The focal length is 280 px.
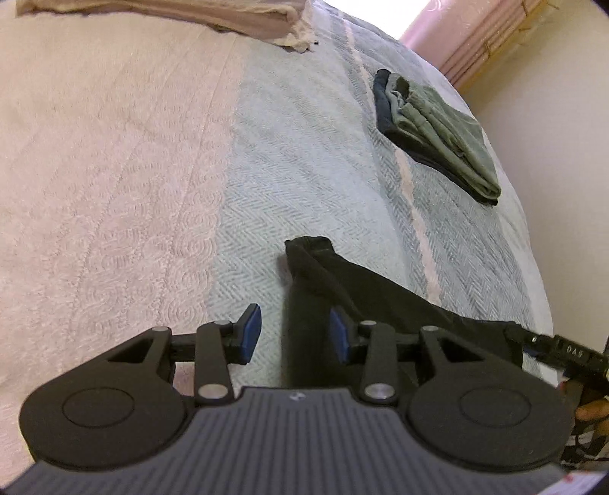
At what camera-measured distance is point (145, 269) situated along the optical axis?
0.191 meters

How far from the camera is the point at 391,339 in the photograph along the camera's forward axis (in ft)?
0.298

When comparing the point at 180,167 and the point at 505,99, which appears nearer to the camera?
the point at 180,167

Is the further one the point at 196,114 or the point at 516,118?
the point at 516,118

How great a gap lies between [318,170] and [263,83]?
17.3 centimetres

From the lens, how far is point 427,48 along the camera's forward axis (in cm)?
121.2

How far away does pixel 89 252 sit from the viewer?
0.174 meters

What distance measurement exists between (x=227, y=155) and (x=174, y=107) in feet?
0.325

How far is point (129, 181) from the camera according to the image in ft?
0.703

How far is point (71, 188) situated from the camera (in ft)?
0.609

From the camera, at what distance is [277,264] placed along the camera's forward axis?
0.239 m

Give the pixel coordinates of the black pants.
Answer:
[381,301]

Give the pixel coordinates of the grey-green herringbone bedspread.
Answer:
[305,171]

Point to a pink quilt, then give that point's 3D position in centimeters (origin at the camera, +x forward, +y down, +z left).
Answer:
[95, 171], at (20.3, -6.9, 18.7)

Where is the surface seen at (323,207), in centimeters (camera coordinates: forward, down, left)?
(29.4, -4.2, -2.4)

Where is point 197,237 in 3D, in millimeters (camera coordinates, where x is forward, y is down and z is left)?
(220, -8, 84)

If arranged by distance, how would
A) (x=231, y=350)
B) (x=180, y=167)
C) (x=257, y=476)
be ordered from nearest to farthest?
(x=257, y=476)
(x=231, y=350)
(x=180, y=167)

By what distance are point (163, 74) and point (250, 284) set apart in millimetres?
307

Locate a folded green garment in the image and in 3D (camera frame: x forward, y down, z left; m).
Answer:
[438,130], at (0.460, -0.222, -0.261)

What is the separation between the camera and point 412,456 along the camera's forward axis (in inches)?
1.62

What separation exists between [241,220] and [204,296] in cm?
7.6
